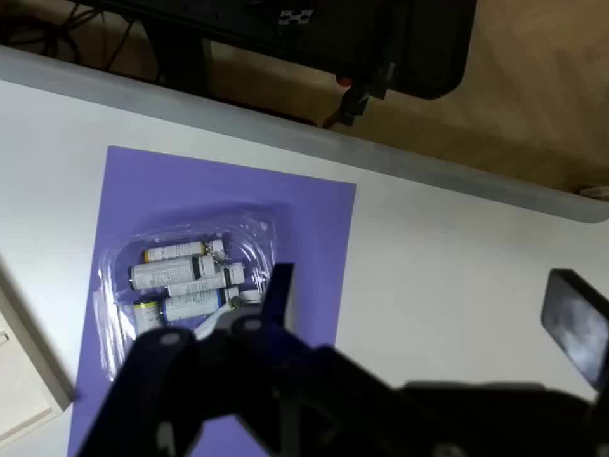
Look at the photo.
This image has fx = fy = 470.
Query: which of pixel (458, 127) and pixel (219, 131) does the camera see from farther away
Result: Pixel (458, 127)
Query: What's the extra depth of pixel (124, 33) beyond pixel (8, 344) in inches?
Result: 30.1 inches
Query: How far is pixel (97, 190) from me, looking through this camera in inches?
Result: 18.9 inches
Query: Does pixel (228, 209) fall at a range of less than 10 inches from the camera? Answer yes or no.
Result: No
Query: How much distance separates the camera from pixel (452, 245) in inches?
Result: 21.7 inches
